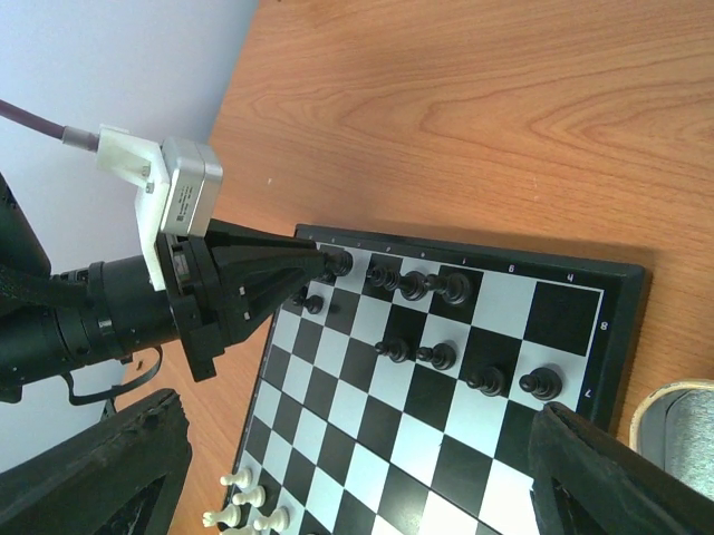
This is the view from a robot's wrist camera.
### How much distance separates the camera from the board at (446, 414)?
I'd say 24.8 cm.

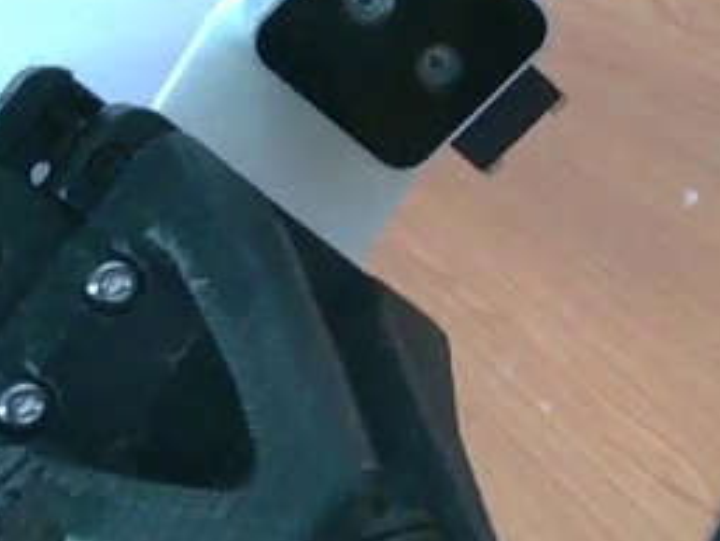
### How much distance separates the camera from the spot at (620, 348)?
I'd say 45.3 cm.

